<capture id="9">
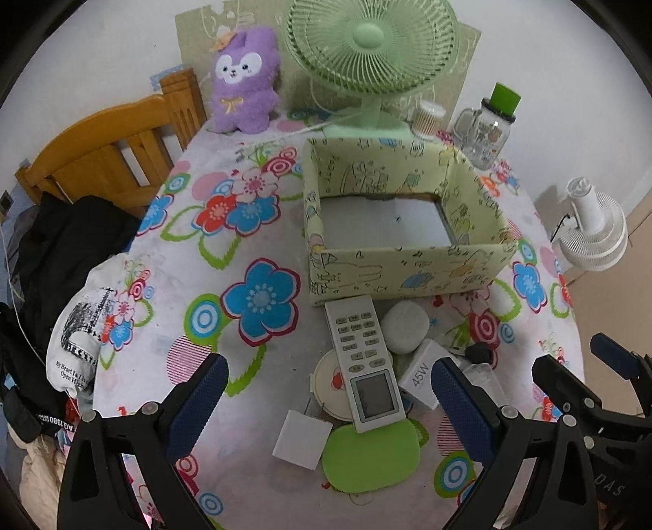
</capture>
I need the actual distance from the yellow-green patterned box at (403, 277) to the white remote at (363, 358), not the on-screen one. About 0.079 m.
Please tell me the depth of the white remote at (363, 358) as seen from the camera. About 0.209 m.
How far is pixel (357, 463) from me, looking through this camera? About 0.185 m.
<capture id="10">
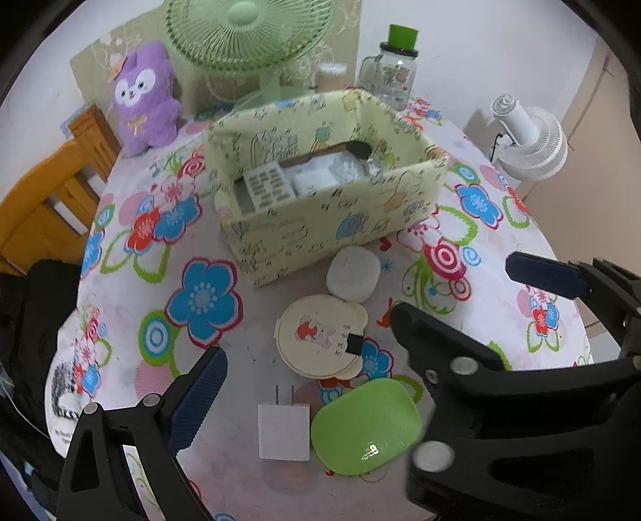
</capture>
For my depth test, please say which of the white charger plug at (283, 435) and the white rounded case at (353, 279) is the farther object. The white rounded case.
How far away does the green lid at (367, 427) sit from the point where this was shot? About 0.174 m.
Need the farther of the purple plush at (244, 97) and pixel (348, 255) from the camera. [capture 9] The purple plush at (244, 97).
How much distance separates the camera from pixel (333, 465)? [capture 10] About 0.161 m.
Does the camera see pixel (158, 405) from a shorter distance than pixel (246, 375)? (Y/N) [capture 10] Y.
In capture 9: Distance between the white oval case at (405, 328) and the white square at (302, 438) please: About 0.141 m.
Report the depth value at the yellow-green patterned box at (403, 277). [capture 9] About 0.208 m.
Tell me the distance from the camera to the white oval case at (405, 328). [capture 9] About 0.235 m.
